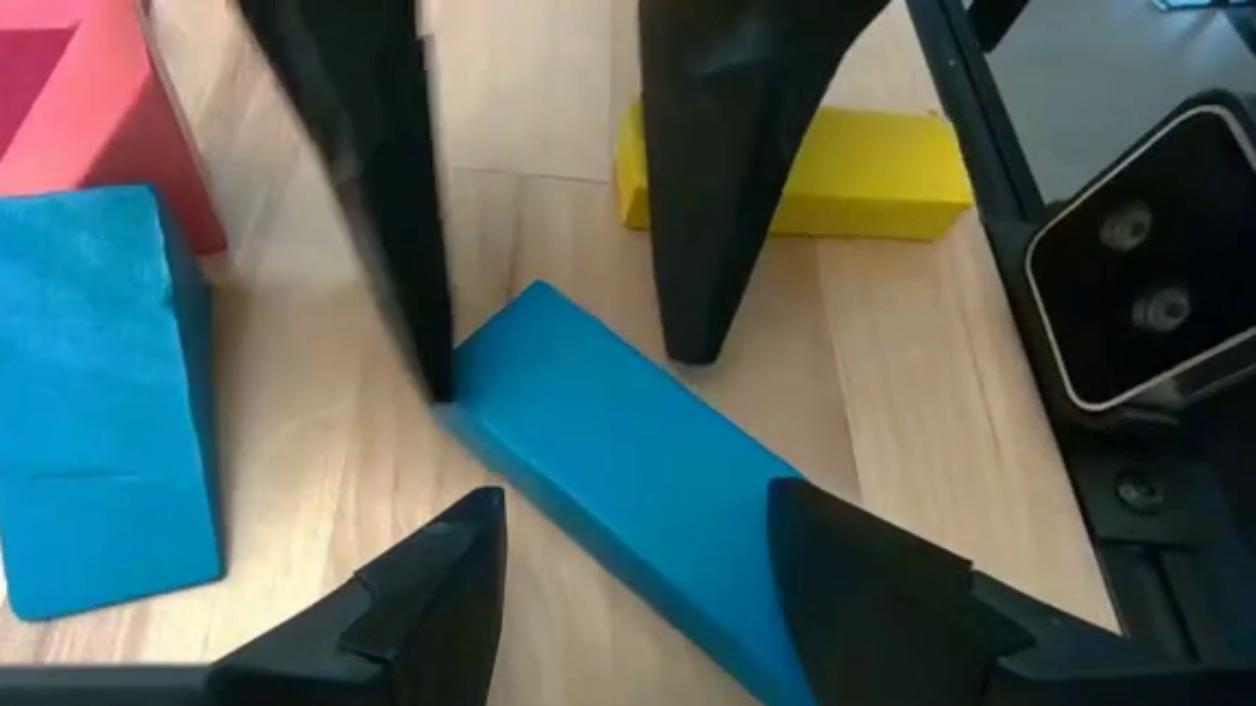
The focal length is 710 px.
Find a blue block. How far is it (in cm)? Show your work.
Pixel: (641, 471)
Edge pixels: (621, 580), (746, 434)
Size in pixels = √((746 − 621)² + (580 − 434)²) = 192 px
True size ≈ 3.2 cm
Depth = focal length × true size ÷ size in pixels = 710 × 3.2 ÷ 192 = 11.8 cm
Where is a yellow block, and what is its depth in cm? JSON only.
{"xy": [879, 178], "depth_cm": 15.2}
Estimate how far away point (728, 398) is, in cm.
13.6
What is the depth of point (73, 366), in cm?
10.8
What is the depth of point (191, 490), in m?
0.11
